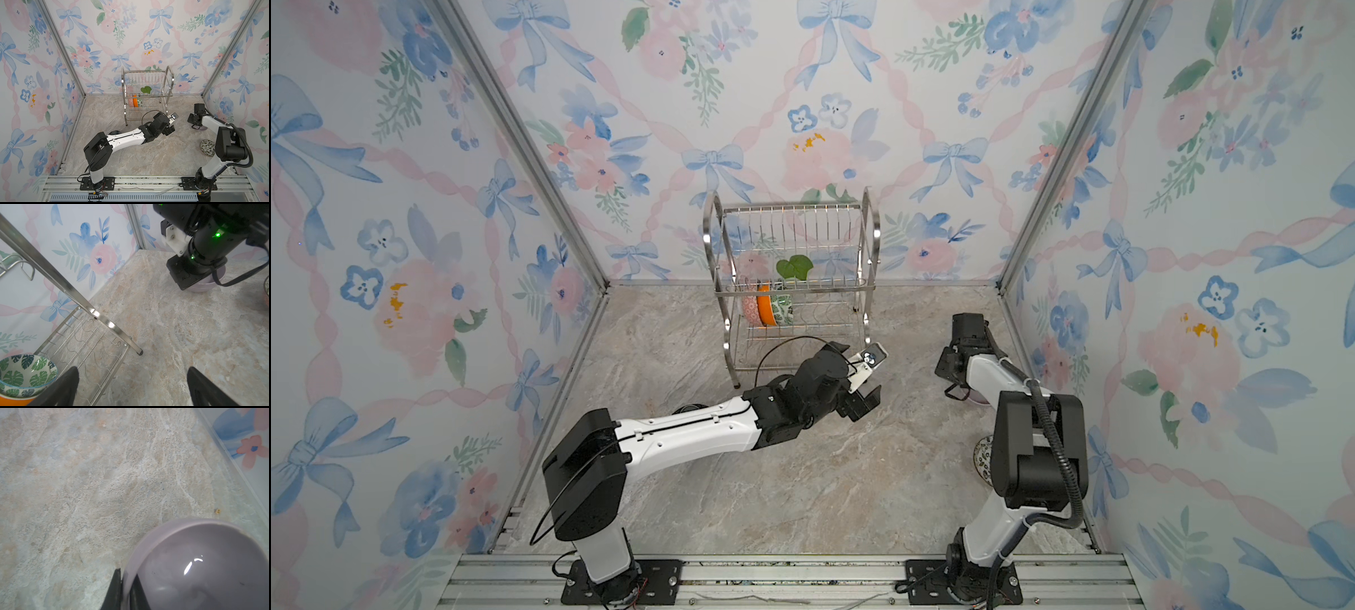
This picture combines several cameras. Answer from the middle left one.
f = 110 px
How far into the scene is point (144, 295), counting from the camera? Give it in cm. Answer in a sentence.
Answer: From where the picture was taken, point (144, 295) is about 41.9 centimetres away.
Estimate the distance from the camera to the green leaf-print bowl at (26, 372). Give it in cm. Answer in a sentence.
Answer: From the lens, the green leaf-print bowl at (26, 372) is about 30.3 centimetres away.
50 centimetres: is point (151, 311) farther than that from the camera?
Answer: No
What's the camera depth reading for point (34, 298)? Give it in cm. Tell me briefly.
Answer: The depth of point (34, 298) is 40.5 centimetres.
